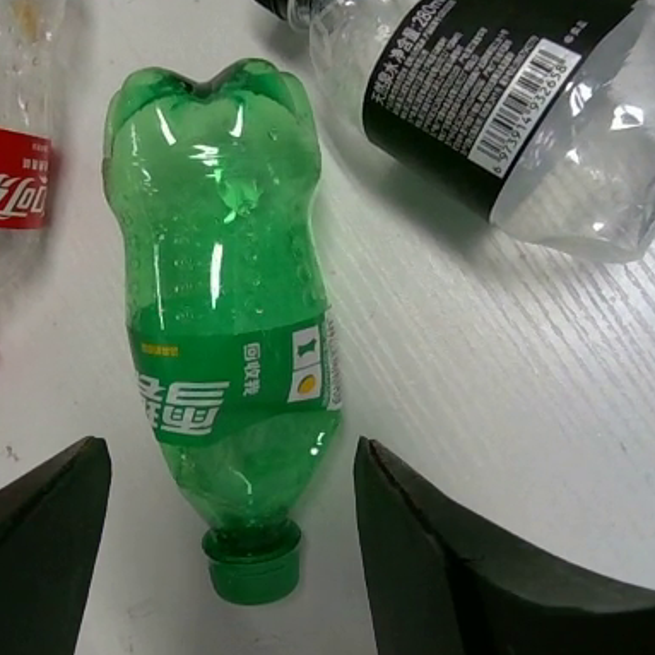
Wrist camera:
Before the grasp: does the green bottle fit within a 0.026 m grip aperture? (yes/no) -> No
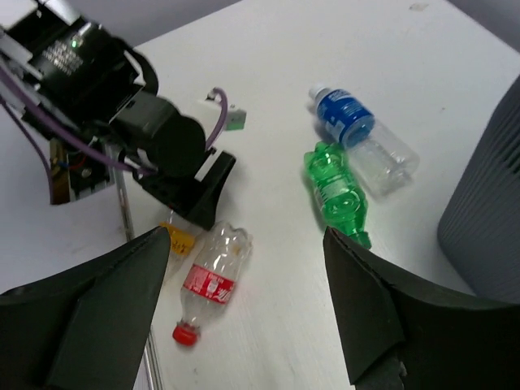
Before the grasp: does the red-labelled bottle at pixel (x=210, y=282) fit within a 0.083 m grip aperture? (yes/no) -> Yes
